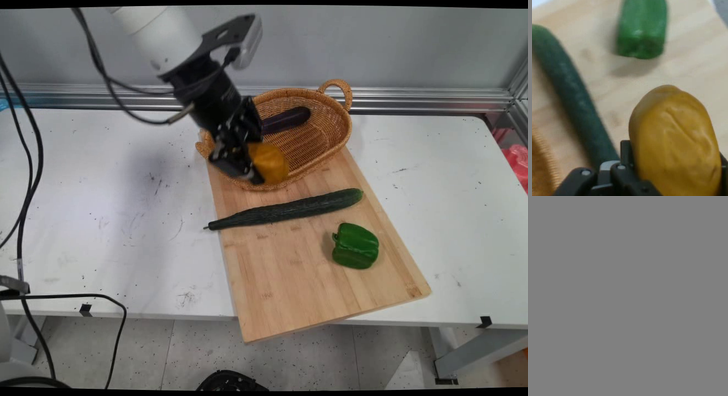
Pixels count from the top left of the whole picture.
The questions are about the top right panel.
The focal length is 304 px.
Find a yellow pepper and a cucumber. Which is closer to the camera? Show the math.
Yellow pepper: pixel (676, 144), depth ≈ 14.0 cm
Cucumber: pixel (573, 102), depth ≈ 38.2 cm
Compare the depths: 14.0 < 38.2
Closer: yellow pepper
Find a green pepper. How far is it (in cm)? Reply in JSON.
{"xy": [642, 22], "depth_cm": 37.5}
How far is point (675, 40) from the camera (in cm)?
43.3
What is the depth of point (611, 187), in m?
0.130
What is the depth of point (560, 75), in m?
0.388
